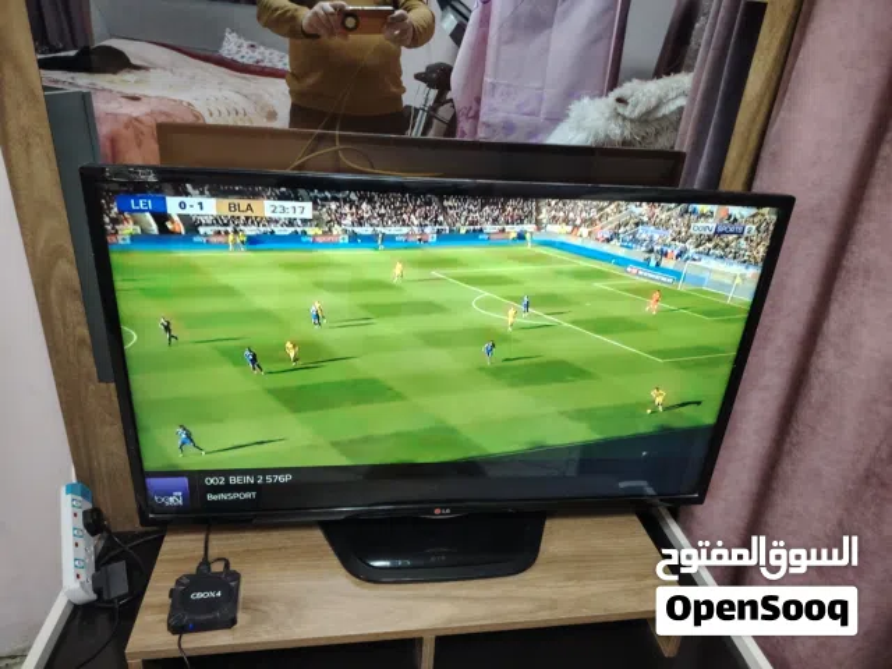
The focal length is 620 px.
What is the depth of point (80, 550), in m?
1.09
